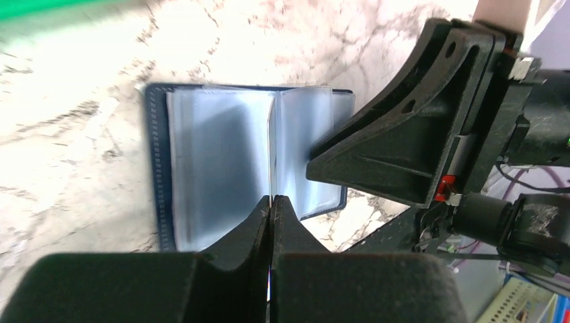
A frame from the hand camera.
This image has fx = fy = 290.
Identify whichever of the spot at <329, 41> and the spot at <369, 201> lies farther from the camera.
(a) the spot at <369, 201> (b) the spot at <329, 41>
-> a
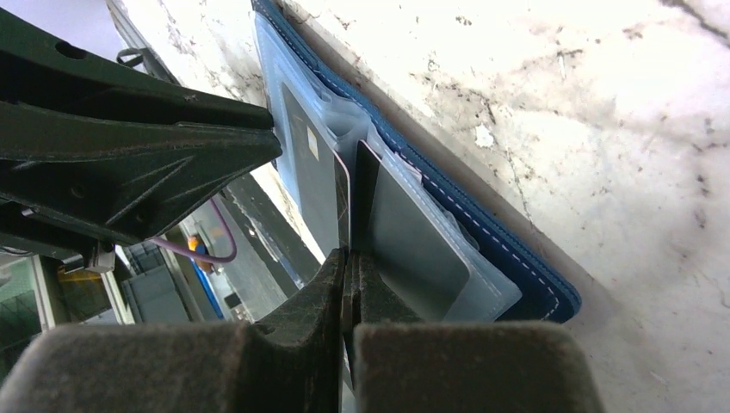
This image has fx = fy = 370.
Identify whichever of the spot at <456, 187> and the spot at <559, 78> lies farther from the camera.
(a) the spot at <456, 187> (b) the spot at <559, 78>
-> a
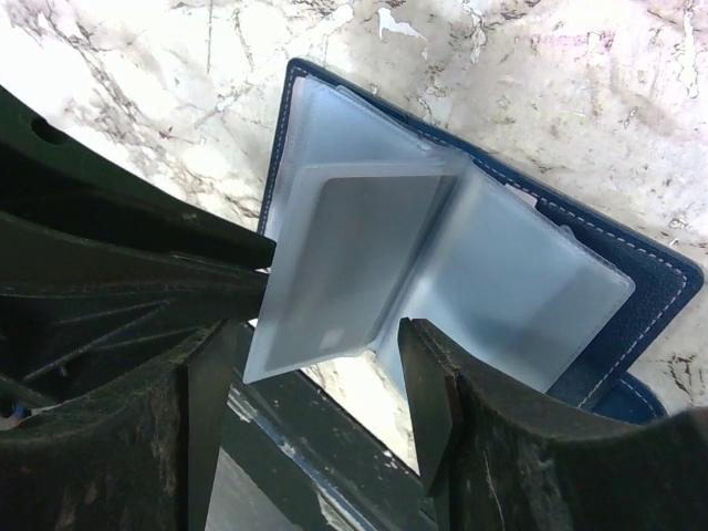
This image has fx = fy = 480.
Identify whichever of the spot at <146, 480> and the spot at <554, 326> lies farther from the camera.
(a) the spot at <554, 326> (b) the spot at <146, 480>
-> a
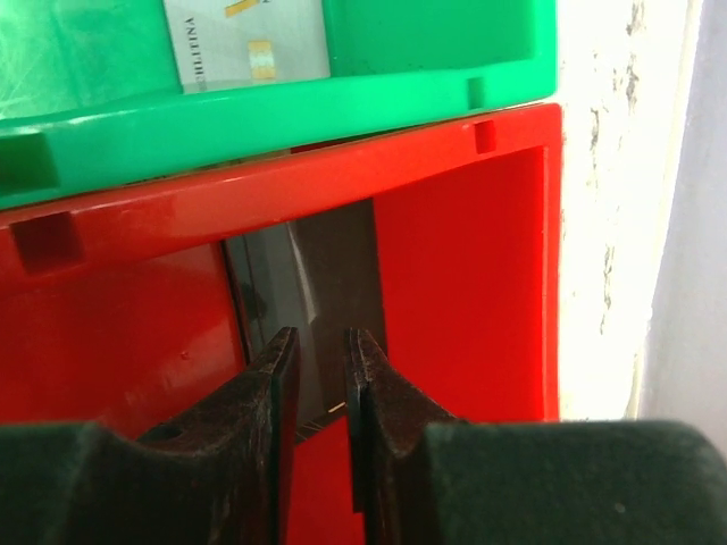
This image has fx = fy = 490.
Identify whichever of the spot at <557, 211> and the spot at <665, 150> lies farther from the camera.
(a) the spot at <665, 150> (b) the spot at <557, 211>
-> a
